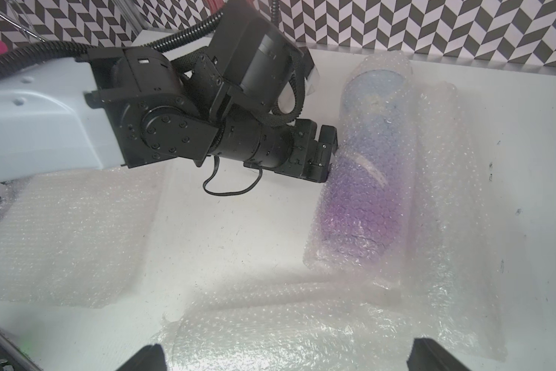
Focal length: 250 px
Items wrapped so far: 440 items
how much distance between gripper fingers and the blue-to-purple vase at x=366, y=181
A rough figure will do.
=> 248 millimeters
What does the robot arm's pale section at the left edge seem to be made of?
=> It looks like smooth, light-coloured plastic.
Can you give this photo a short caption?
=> Robot arm beside a bubble-wrapped object
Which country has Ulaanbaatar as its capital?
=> Mongolia
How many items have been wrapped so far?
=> So far, 440 items have been wrapped.
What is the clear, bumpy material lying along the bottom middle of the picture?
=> It is a piece of bubble wrap.
